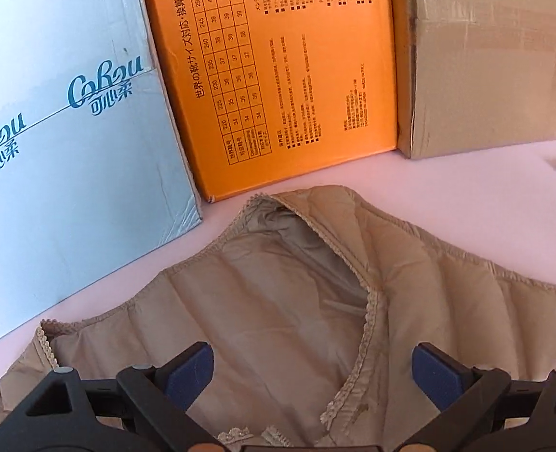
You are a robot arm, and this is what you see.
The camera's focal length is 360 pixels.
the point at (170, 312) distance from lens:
22.4 cm
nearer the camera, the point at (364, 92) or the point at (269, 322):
The point at (269, 322)
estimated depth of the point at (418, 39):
26.3 cm
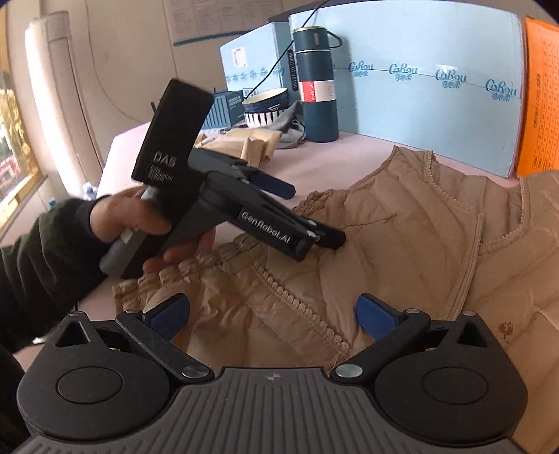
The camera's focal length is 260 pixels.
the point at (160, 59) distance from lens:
176.2 cm
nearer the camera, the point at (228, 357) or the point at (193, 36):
The point at (228, 357)
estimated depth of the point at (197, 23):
174.1 cm
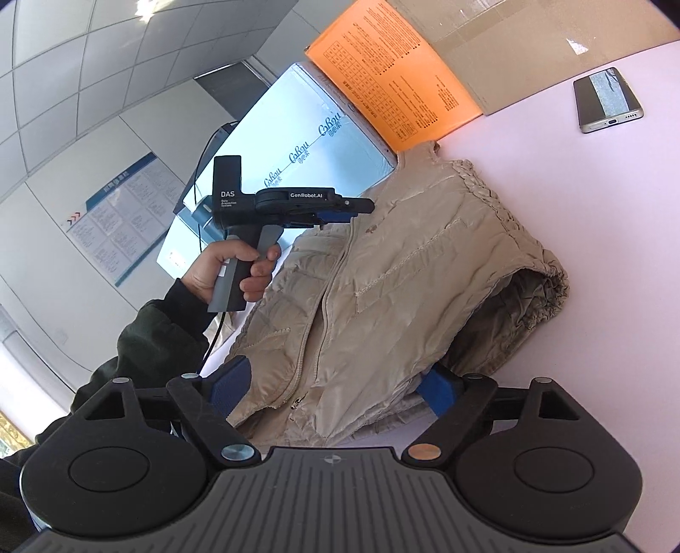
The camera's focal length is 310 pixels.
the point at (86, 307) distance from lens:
198.3 cm
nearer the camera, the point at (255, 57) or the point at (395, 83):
The point at (395, 83)
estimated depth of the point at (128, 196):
244.7 cm
